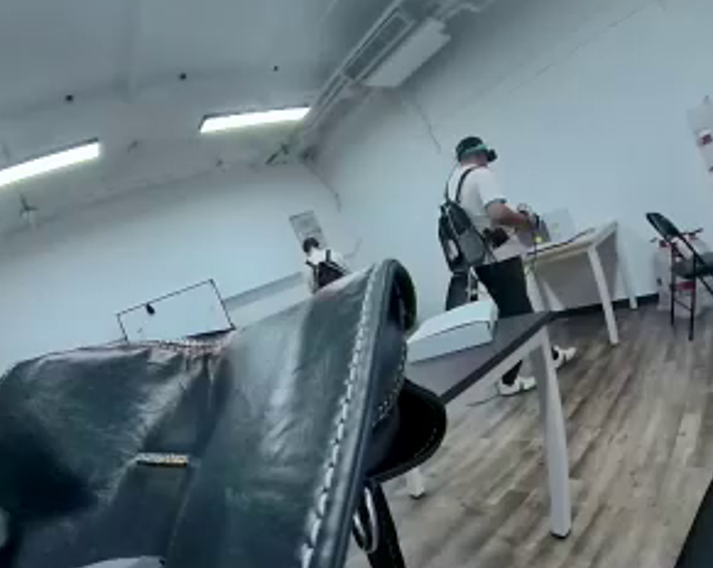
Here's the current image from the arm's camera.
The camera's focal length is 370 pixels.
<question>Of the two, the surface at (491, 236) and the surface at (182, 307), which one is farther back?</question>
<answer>The surface at (182, 307).</answer>
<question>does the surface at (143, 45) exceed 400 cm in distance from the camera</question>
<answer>No.</answer>
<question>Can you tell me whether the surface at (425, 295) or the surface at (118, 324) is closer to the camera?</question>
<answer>The surface at (118, 324).</answer>
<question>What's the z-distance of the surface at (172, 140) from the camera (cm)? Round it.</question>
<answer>Around 387 cm.</answer>
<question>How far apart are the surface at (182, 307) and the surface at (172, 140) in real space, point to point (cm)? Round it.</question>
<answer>Around 194 cm.</answer>
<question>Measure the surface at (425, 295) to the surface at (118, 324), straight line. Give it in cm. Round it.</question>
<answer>Around 386 cm.</answer>
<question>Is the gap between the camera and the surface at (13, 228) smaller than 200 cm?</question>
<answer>No.</answer>
